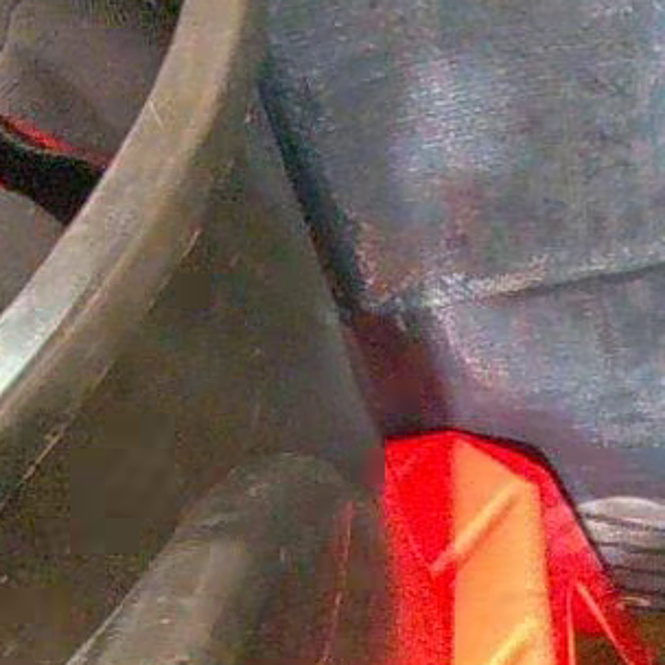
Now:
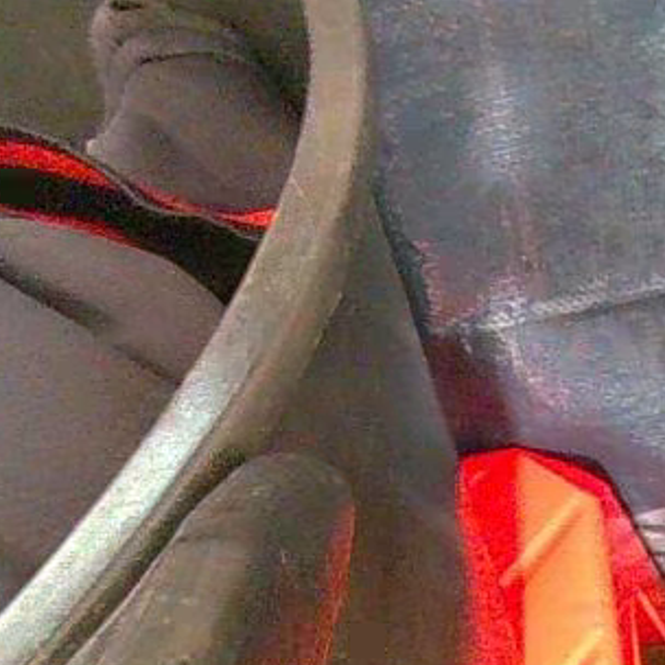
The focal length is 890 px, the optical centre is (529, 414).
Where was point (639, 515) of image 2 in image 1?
[581, 504]
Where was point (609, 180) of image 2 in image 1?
[549, 152]
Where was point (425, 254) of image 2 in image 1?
[357, 224]
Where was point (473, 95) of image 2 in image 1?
[406, 54]
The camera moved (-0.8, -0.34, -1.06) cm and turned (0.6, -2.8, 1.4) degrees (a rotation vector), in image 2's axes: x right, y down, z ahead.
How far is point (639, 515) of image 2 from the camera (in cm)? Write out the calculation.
Match in image 1: (581, 504)
Lens distortion: small
With the camera's turn undone = (581, 504) rotated by (-0.6, 2.8, -1.4) degrees = (627, 512)
Shift in x = 627 - 639 = -12 px
Pixels from centre = 627 - 529 = 98 px
Depth = (focal length × move right - pixels from centre × move ahead) / shift = (890 × (-0.8) - 98 × (-1.06)) / (-12) = (-712 - (-103.88)) / (-12) = -608.12 / (-12) = 50.7 cm
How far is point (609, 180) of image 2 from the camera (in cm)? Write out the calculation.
Match in image 1: (549, 152)
Lens distortion: small
With the camera's turn undone = (549, 152) rotated by (-0.6, 2.8, -1.4) degrees = (586, 161)
Shift in x = 586 - 609 = -23 px
Pixels from centre = 586 - 529 = 57 px
Depth = (focal length × move right - pixels from centre × move ahead) / shift = (890 × (-0.8) - 57 × (-1.06)) / (-23) = (-712 - (-60.42)) / (-23) = -651.58 / (-23) = 28.3 cm
